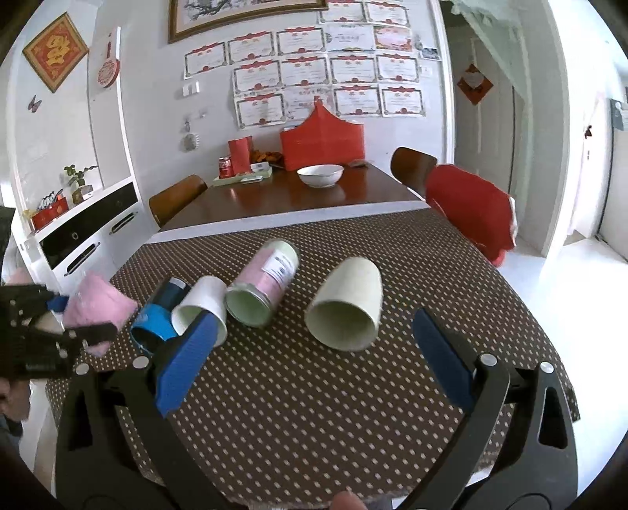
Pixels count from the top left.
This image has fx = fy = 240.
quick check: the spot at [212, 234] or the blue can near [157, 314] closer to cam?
The blue can near [157, 314] is closer to the camera.

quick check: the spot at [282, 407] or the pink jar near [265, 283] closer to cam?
The spot at [282, 407] is closer to the camera.

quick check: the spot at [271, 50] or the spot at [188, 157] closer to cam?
The spot at [271, 50] is closer to the camera.

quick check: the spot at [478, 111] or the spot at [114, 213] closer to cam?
The spot at [114, 213] is closer to the camera.

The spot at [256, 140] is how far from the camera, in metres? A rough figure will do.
Its depth is about 1.28m.

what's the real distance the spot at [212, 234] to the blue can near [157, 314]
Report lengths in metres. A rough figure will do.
roughly 0.36m

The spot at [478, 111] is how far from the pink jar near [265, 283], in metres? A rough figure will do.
roughly 2.48m

